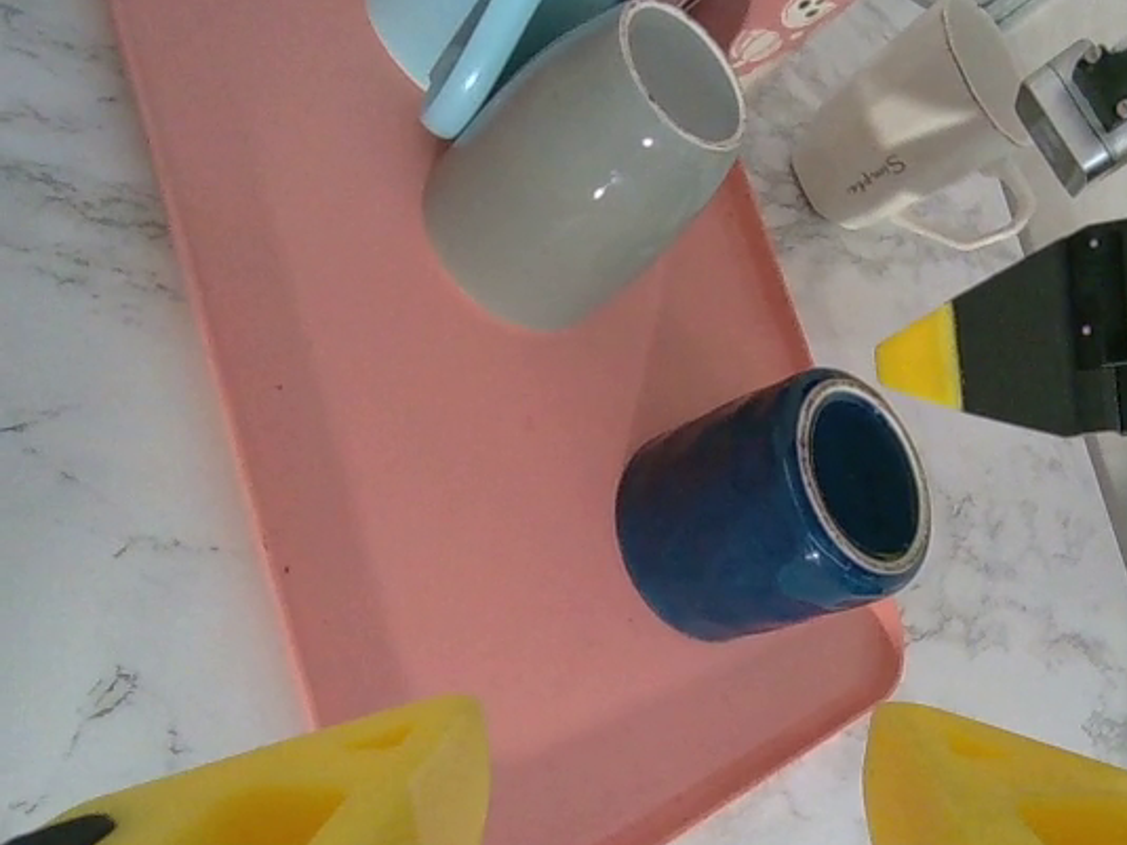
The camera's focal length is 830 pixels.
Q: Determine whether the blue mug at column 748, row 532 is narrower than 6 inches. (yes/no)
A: Yes
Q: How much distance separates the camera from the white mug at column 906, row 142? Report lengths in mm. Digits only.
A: 413
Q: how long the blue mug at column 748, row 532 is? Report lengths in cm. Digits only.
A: 11.5
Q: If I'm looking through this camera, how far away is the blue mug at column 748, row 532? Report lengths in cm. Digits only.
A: 27.0
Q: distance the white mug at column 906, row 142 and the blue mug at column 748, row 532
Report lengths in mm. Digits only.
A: 254
